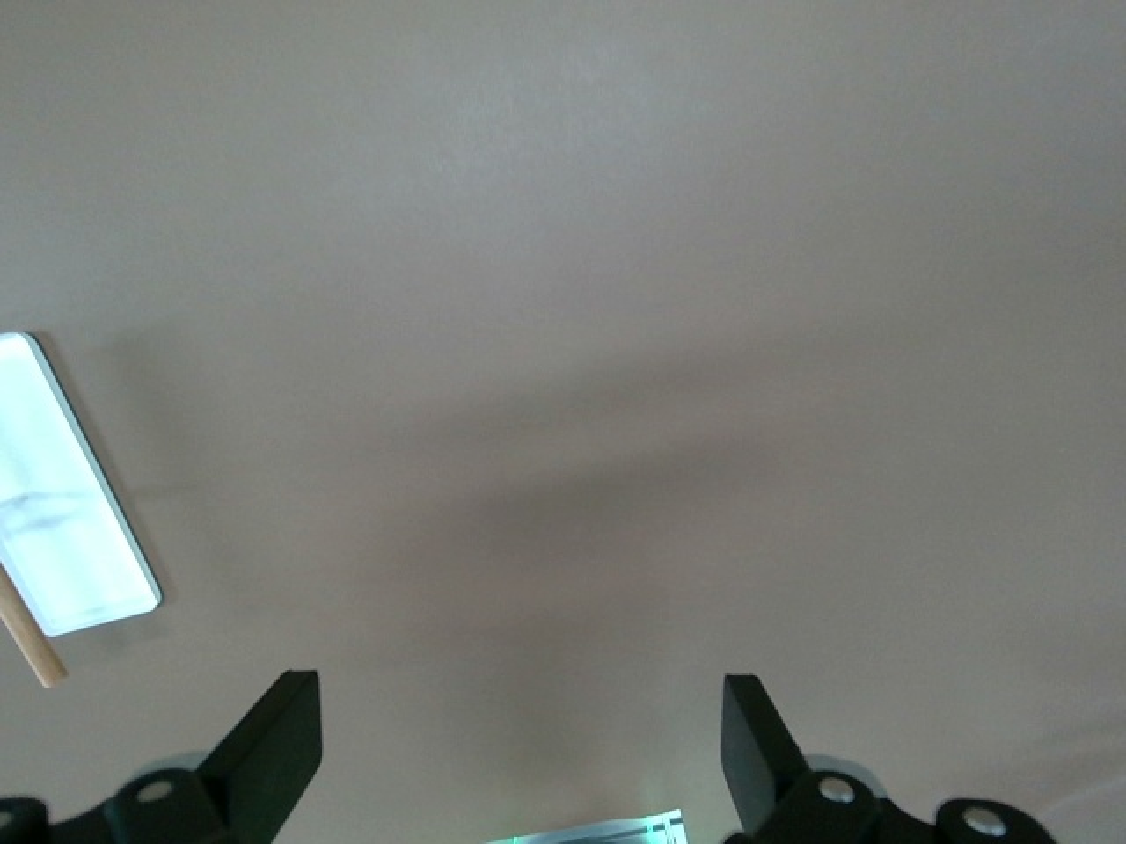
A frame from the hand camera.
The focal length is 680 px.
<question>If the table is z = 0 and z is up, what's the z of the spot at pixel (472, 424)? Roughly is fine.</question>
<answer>0 millimetres</answer>
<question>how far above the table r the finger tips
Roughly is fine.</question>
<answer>367 millimetres</answer>
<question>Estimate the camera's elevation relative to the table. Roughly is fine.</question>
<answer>507 millimetres</answer>
